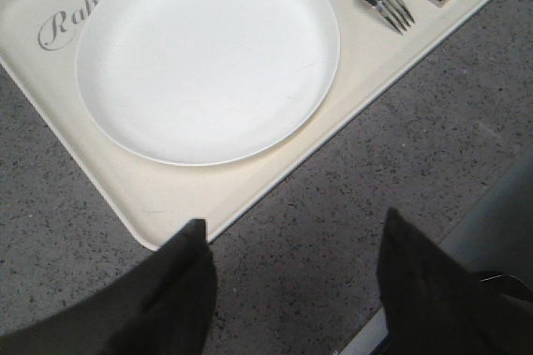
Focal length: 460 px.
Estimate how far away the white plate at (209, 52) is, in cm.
32.3
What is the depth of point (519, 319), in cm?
7.3
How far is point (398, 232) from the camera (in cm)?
10.6
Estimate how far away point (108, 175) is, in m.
0.30
